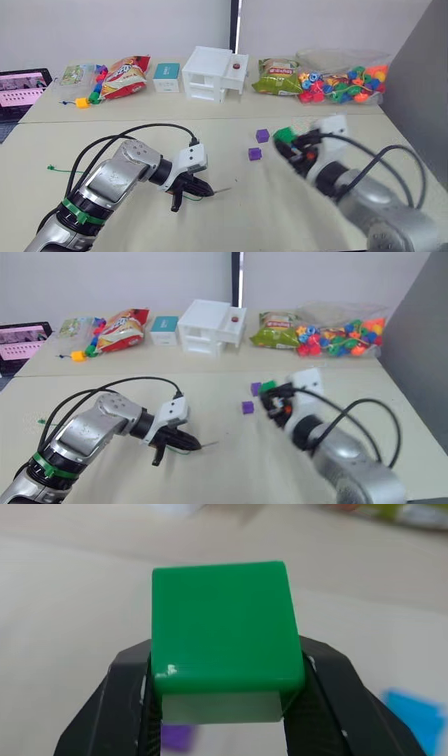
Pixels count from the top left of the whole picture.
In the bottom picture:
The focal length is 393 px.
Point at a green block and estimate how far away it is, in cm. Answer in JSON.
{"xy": [225, 632], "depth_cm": 8.1}
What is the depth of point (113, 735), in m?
0.063
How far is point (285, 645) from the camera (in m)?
0.078
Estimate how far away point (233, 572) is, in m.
0.089
